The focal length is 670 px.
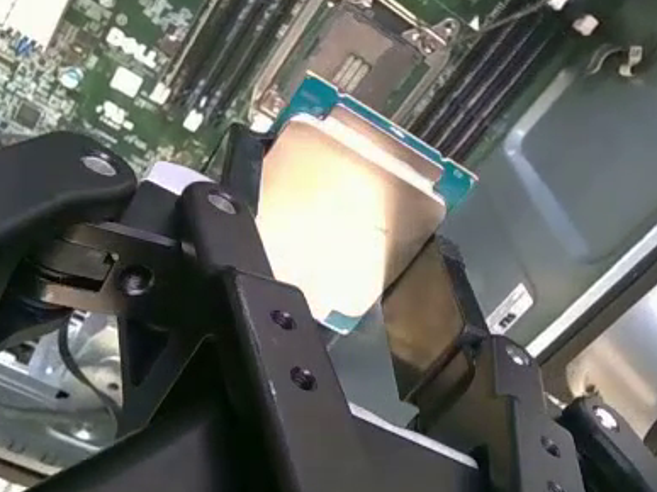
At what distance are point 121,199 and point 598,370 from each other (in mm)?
420

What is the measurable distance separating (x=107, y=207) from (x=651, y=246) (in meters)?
0.200

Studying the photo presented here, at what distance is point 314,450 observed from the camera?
0.070 m

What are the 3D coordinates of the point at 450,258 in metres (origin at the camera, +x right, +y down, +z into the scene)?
(0.027, 0.003, 0.152)

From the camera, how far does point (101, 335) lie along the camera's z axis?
33.1 centimetres

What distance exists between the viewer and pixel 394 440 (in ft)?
0.290

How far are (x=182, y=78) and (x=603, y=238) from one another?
8.52 inches

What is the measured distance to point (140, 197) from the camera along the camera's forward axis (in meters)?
0.113

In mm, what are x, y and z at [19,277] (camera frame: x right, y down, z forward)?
(-46, 5, 98)

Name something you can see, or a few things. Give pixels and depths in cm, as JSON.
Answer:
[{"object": "cpu", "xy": [343, 218], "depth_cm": 15.5}]

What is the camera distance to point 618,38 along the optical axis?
325 millimetres

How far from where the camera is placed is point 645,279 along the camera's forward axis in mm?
245

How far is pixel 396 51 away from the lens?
1.126ft

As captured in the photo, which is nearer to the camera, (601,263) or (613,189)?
(601,263)

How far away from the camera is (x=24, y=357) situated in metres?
0.354

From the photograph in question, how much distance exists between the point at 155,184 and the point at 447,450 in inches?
2.63

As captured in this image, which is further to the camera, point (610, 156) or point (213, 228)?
point (610, 156)

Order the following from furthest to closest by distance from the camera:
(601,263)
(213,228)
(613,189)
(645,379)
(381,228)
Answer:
(645,379) → (613,189) → (601,263) → (381,228) → (213,228)
